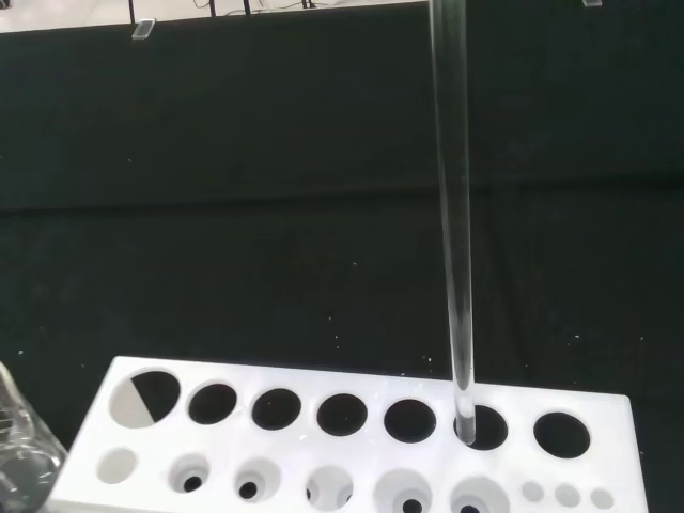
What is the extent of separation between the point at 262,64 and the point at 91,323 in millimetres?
343

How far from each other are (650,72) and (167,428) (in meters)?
0.538

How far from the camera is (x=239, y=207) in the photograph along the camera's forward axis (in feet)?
1.676

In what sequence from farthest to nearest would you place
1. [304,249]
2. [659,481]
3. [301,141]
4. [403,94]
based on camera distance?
1. [403,94]
2. [301,141]
3. [304,249]
4. [659,481]

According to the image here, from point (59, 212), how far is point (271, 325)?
221 millimetres

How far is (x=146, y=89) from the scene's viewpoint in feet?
2.132

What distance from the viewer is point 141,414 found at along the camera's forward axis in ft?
0.959

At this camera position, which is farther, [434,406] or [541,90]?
[541,90]

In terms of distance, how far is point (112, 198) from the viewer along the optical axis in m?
0.532

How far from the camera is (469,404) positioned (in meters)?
0.272

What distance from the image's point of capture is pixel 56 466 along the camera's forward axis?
1.050ft

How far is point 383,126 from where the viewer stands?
0.573 m

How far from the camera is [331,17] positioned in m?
0.731

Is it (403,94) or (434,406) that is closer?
(434,406)

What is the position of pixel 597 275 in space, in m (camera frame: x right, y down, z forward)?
(0.167, 0.012, 0.434)

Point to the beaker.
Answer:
(21, 460)

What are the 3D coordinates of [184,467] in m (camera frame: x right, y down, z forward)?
(-0.065, 0.085, 0.266)

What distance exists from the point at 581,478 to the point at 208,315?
0.265 meters
